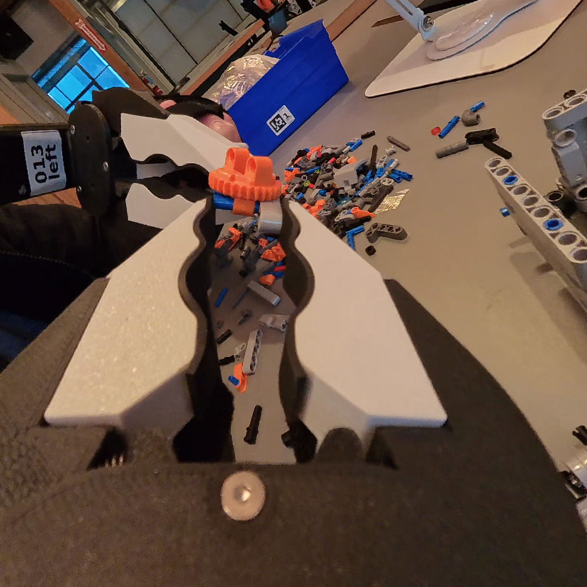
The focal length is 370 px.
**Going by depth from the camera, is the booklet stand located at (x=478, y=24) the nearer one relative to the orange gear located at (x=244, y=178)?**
No

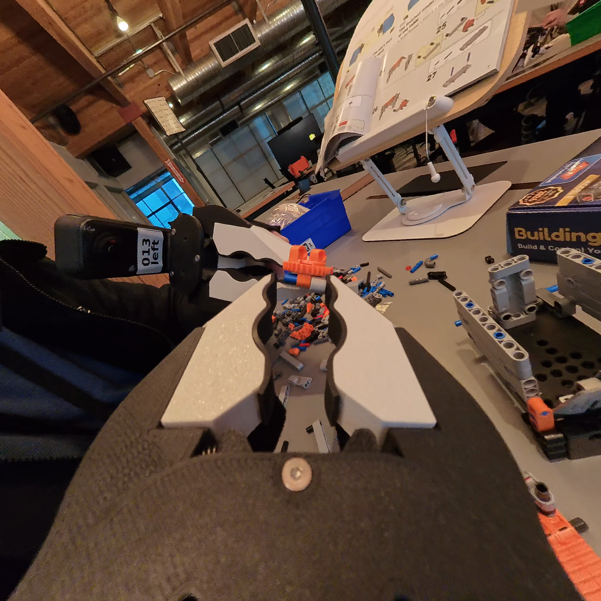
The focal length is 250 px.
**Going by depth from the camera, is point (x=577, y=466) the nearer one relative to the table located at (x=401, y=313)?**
Yes

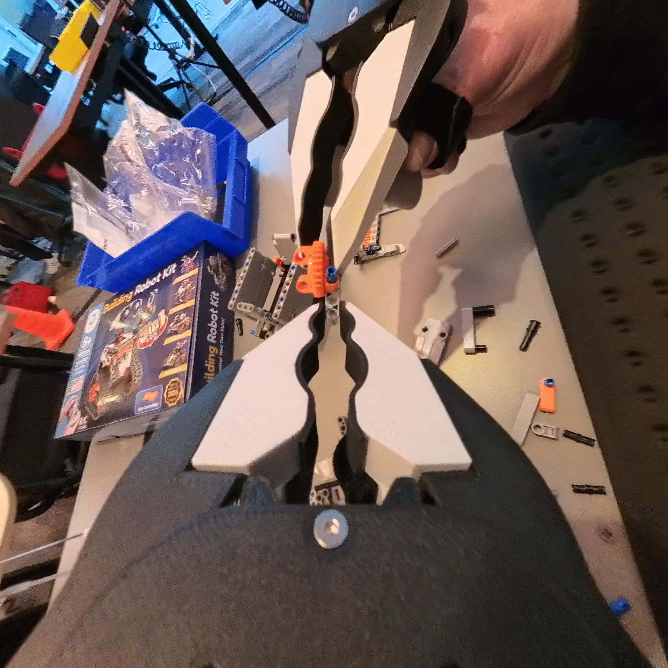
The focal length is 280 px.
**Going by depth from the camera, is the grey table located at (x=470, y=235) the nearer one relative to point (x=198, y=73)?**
Yes

